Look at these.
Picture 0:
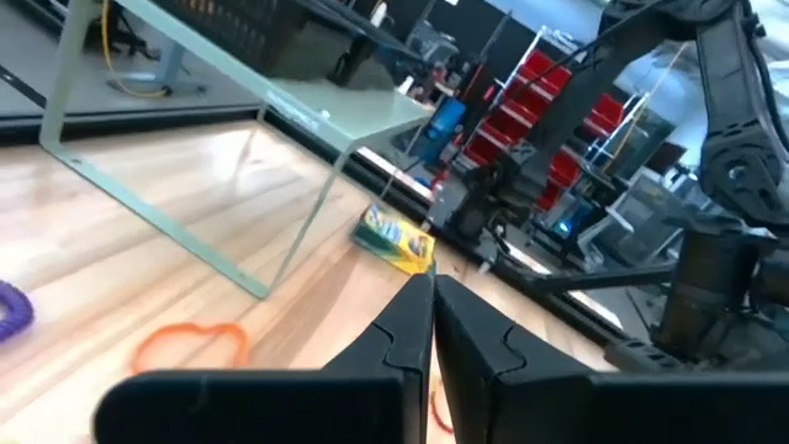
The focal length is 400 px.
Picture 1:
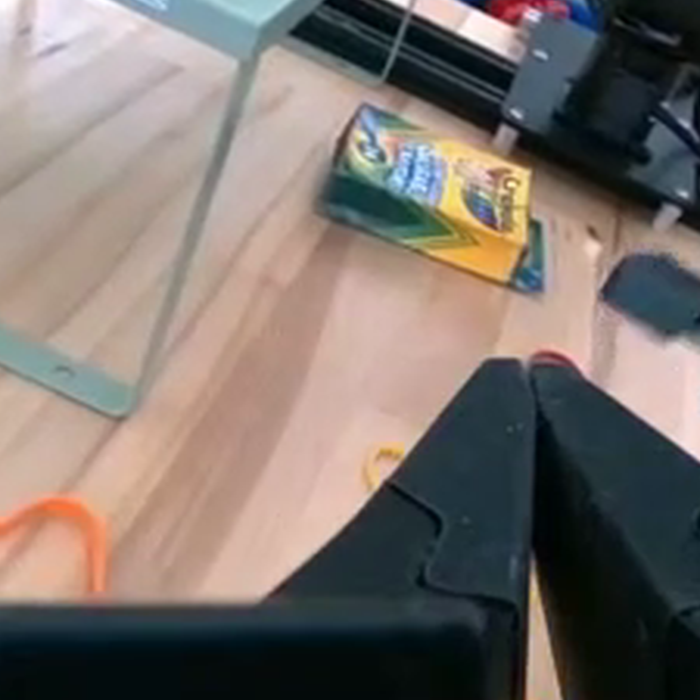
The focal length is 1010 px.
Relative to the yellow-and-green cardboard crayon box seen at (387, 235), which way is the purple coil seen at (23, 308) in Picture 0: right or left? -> Left
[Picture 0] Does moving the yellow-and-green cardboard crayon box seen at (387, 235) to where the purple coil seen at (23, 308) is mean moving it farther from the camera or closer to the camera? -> Closer
